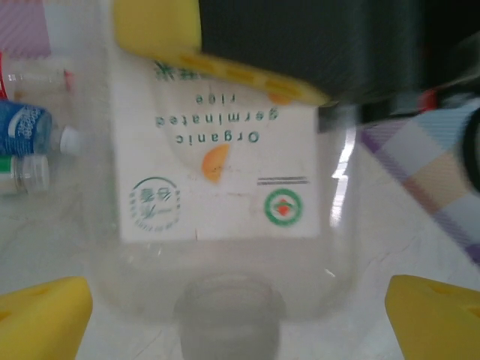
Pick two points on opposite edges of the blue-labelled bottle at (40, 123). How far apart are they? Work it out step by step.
Real size: about 5.2 cm
Edges: (40, 107), (40, 154)
Size in the image = 154 - 107 = 47 px
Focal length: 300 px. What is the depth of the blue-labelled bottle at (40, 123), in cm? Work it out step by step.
Distance from the camera = focal length * real size / size in the image = 300 * 5.2 / 47 = 33.2 cm
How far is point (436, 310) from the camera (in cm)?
7.1
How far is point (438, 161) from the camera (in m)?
0.581
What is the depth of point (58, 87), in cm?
41.6
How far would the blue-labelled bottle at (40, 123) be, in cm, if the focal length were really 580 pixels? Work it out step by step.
Distance from the camera = focal length * real size / size in the image = 580 * 5.2 / 47 = 64.2 cm
